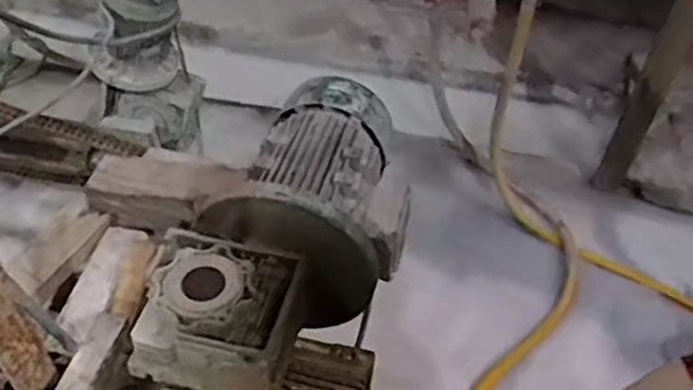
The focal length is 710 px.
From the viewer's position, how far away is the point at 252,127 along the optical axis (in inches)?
77.18

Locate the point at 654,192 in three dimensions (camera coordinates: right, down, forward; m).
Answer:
(0.833, -0.007, 1.913)

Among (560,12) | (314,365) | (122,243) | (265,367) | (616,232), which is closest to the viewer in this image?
(265,367)

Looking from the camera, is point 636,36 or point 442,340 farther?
point 636,36

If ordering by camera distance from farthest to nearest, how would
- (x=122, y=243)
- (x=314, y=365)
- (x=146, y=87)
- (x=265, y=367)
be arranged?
(x=146, y=87) > (x=122, y=243) > (x=314, y=365) > (x=265, y=367)

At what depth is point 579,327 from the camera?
1620 millimetres

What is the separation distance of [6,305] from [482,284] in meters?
1.216

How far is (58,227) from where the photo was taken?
103.3 cm

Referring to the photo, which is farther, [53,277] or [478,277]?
[478,277]

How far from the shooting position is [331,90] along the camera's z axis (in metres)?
0.814

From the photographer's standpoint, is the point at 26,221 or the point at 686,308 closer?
the point at 686,308

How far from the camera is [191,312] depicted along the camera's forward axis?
2.053 feet

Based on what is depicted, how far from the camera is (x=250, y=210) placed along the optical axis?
67.4 centimetres

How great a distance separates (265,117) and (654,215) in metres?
1.086

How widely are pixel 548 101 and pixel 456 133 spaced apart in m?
0.402

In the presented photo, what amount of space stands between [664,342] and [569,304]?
0.215 meters

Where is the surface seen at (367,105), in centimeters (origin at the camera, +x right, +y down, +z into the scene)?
(2.4, -10.3, 81.4)

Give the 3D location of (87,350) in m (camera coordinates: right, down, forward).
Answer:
(-0.266, 0.159, 0.728)

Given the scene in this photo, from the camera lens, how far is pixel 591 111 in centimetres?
217.4

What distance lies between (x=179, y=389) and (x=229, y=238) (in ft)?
0.504

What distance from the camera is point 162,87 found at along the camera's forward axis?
1545 mm

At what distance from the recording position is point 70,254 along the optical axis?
101.7cm

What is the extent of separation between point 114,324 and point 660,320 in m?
1.301
